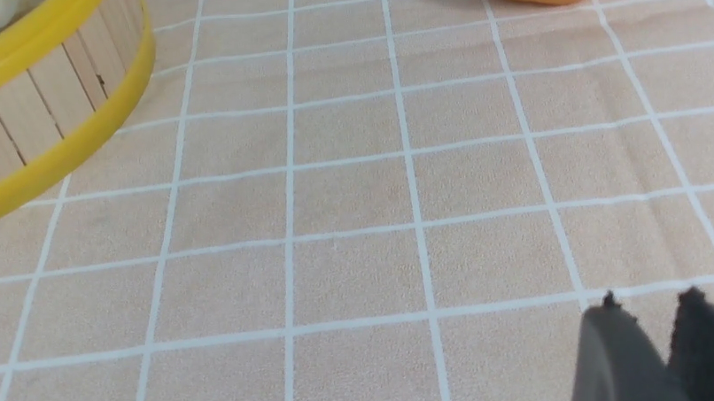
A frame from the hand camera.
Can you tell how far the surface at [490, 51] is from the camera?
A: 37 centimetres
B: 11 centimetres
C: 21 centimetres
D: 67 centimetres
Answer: A
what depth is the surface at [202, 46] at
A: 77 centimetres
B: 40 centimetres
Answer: B
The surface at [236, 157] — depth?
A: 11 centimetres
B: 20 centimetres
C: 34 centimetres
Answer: C
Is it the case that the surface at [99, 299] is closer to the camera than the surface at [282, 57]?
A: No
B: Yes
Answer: B
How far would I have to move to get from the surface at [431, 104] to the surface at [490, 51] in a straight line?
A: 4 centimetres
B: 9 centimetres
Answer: A
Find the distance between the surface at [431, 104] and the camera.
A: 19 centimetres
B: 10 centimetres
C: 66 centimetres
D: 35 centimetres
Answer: D
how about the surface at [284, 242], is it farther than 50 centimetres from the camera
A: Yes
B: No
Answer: B
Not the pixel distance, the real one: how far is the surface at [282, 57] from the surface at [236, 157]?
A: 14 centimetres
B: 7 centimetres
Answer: B
